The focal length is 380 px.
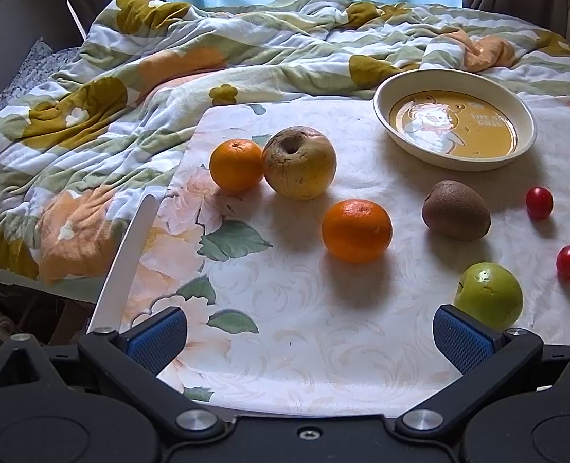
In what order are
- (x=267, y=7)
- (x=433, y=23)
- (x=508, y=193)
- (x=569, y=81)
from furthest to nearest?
(x=267, y=7) > (x=433, y=23) > (x=569, y=81) > (x=508, y=193)

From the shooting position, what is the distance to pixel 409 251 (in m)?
0.317

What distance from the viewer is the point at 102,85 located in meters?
0.885

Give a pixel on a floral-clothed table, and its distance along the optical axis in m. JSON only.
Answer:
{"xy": [298, 341], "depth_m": 0.280}

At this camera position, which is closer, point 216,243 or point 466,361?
point 466,361

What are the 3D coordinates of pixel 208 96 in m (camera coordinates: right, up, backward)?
(-0.173, 0.298, -0.805)

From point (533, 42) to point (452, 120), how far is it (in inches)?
33.33

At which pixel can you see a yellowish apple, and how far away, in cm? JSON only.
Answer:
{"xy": [300, 163], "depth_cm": 32.9}

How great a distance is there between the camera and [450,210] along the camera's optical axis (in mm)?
298

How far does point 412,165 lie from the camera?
381 millimetres

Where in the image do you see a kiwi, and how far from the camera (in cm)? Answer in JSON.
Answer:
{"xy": [457, 209], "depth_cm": 29.6}

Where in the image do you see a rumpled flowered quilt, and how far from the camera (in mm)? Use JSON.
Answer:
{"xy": [155, 70], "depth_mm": 893}

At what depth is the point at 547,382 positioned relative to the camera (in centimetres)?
7.8

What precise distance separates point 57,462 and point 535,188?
0.394m

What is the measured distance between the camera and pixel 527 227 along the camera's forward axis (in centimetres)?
31.2

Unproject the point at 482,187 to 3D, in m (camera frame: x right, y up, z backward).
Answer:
(0.199, 0.045, -0.351)

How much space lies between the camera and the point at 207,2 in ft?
4.713

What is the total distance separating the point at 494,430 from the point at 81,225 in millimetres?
757

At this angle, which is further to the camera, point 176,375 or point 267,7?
point 267,7

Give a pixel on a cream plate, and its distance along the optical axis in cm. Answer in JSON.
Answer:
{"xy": [457, 120], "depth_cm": 41.5}

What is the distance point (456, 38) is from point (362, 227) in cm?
86.4

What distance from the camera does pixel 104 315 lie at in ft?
0.932
